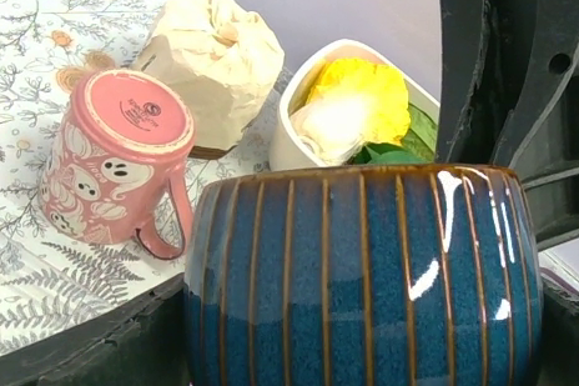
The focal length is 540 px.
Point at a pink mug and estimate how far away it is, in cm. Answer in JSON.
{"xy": [126, 129], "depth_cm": 36.2}
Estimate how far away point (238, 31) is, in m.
0.475
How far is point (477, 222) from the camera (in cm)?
10.5
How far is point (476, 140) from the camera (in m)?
0.199
